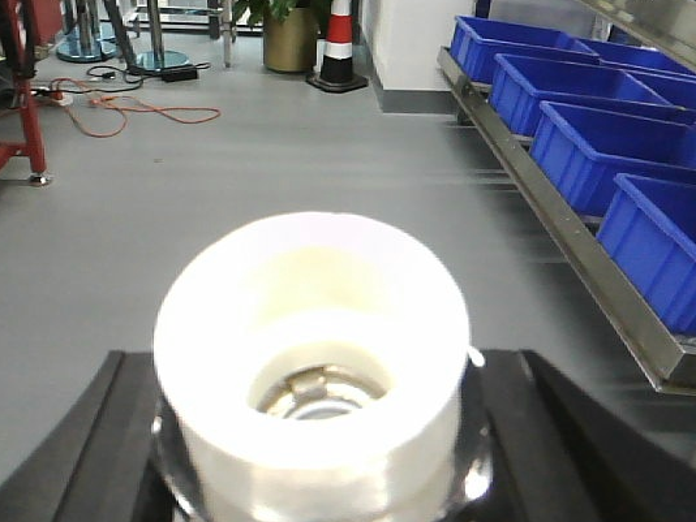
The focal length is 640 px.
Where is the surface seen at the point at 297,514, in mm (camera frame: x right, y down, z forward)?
(-7, 35, 92)

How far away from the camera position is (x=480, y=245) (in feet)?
6.840

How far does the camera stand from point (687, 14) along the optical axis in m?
1.180

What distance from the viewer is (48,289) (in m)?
1.785

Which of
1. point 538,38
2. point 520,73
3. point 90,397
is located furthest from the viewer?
point 538,38

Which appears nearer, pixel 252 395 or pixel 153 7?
pixel 252 395

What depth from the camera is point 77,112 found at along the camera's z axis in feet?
8.886

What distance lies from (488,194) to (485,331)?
721 mm

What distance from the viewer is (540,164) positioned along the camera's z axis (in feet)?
5.866

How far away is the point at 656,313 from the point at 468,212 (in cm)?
99.3

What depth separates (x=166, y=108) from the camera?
2.784 meters

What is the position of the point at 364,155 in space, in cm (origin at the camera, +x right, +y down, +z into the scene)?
(6.3, -41.3, 251.7)

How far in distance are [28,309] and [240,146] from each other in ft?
3.542

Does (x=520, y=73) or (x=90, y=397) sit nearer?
(x=90, y=397)

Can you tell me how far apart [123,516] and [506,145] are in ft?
6.443

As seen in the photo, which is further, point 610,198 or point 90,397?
point 610,198

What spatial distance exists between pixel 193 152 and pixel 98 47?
1.206 metres

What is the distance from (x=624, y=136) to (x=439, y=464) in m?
1.931

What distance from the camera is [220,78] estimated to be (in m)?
3.085

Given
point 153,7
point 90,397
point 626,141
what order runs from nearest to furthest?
point 90,397 → point 626,141 → point 153,7

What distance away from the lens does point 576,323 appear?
182.0 cm

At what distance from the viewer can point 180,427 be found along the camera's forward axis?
0.325 ft

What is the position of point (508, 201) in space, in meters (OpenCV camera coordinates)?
(0.565, -0.213, 2.313)
